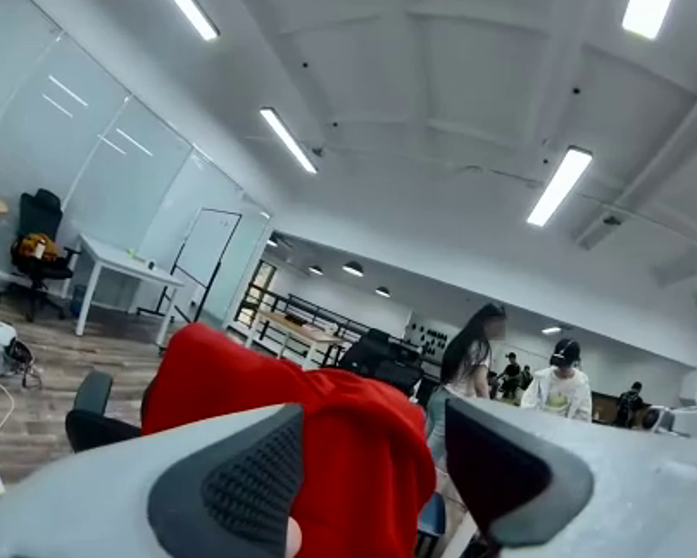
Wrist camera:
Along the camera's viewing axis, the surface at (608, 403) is 3.99 metres out.
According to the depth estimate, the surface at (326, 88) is 3.04 metres from the camera.
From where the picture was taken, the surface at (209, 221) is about 3.26 metres away.
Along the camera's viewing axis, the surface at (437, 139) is 3.16 metres out.
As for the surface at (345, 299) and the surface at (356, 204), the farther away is the surface at (345, 299).
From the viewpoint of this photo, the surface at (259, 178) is 4.39 metres away.
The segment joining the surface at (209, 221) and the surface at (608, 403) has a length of 8.66 metres.
